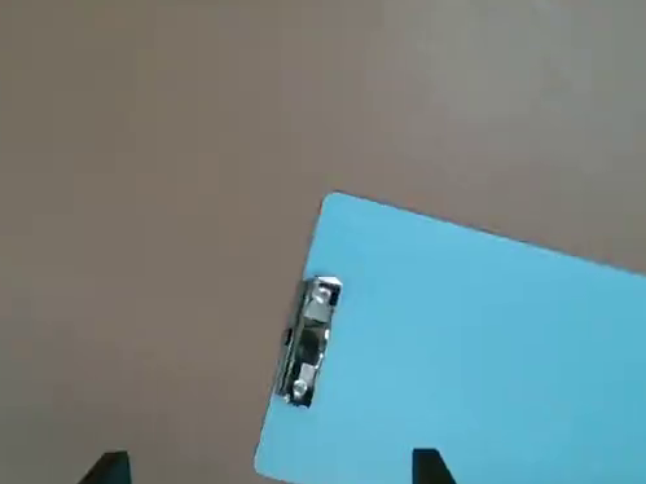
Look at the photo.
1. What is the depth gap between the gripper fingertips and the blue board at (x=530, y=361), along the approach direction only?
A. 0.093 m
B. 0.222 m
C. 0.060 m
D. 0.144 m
B. 0.222 m
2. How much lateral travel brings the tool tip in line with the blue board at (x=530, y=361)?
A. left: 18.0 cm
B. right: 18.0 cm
B. right: 18.0 cm
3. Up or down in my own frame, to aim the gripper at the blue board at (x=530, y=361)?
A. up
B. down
B. down
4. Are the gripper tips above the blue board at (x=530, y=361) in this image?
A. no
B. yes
A. no
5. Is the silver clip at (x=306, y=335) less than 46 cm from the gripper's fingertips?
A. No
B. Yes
B. Yes
